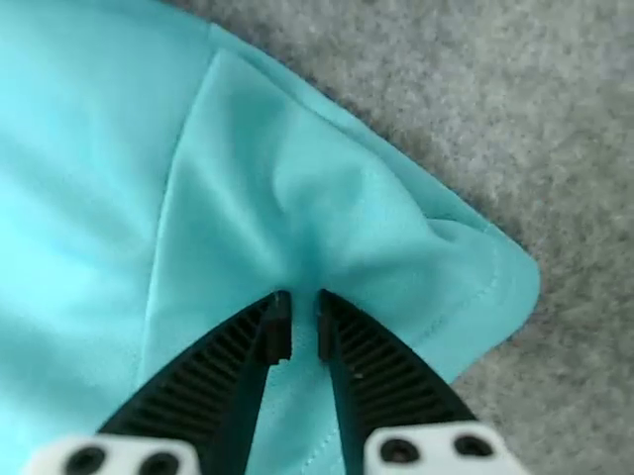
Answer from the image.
pixel (218, 344) z-depth = 11 cm
pixel (390, 384) range from camera = 9 cm
pixel (263, 115) depth beyond pixel (143, 441) = 5 cm
depth at pixel (377, 311) = 14 cm
Euclidean pixel (377, 311)–pixel (263, 115) = 7 cm
pixel (412, 420) depth estimate = 8 cm
3D dist pixel (218, 344) to pixel (161, 434) = 3 cm
pixel (161, 434) distance from viewpoint = 8 cm
